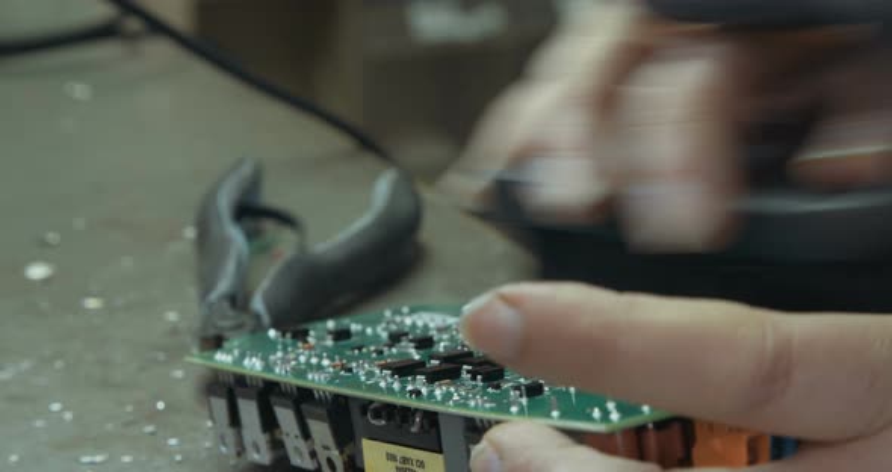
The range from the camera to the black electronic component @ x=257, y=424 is 0.37 meters.
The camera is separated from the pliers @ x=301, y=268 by 0.48 meters.
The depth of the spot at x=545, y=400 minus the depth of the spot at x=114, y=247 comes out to -0.25 meters.
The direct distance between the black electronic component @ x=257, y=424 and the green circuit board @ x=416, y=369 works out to 0.04 meters.
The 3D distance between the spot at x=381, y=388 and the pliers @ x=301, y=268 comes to 0.14 meters.
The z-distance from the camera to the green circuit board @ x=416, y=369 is 0.35 meters.
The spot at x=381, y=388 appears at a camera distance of 0.35 meters.
